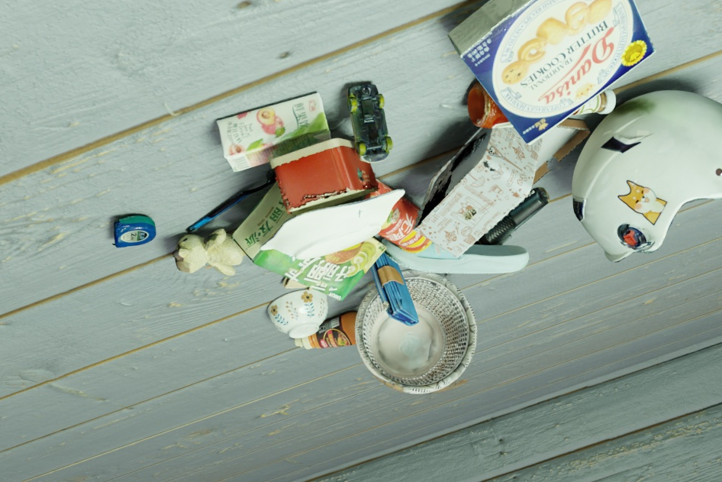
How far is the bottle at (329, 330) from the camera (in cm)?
142.5
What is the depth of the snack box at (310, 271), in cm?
101.4
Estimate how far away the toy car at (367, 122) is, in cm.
81.2
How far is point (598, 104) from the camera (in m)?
0.874
